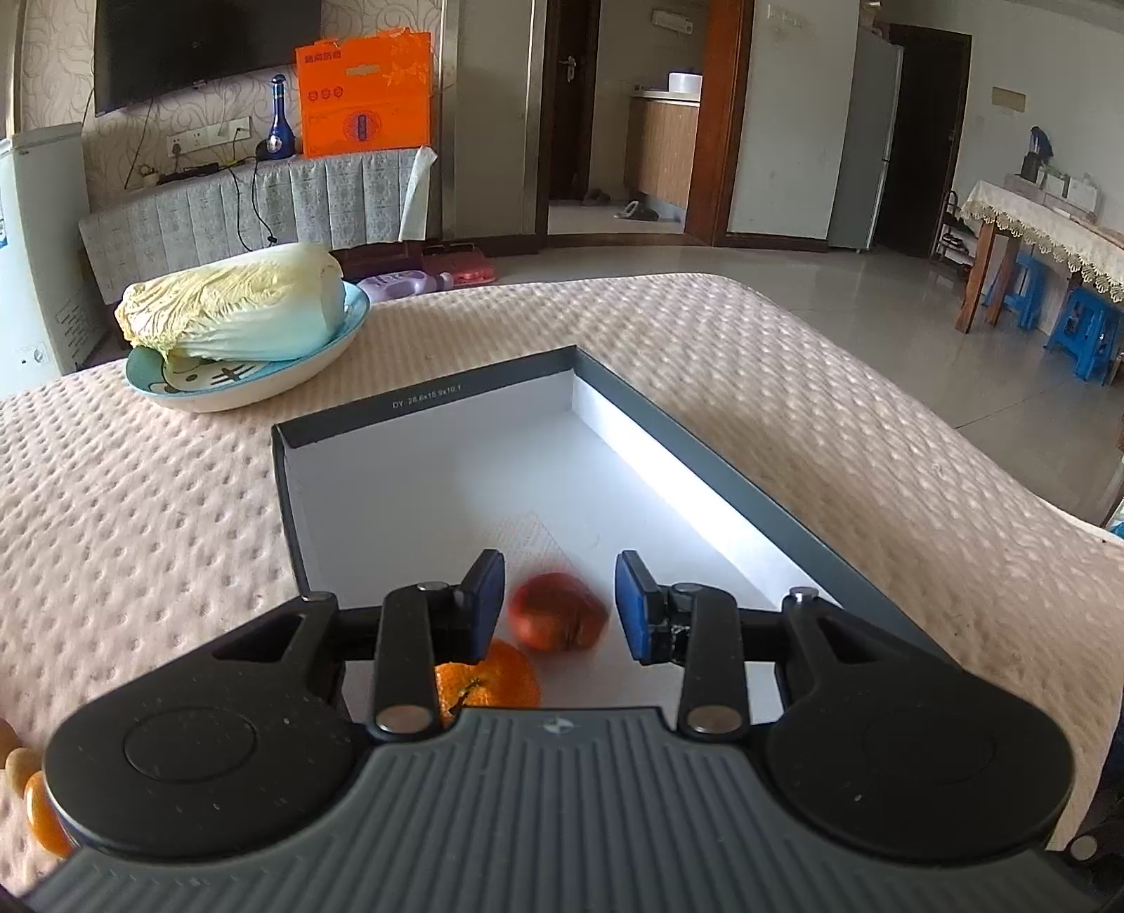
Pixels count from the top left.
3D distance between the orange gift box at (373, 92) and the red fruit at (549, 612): 63.3 in
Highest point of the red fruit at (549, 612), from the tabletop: 1.3 in
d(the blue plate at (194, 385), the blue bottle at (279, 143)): 62.8 in
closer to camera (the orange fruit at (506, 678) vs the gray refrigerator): the orange fruit
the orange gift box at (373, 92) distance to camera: 48.2 in
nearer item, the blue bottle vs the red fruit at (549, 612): the red fruit
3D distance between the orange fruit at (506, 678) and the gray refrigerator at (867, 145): 136.9 in
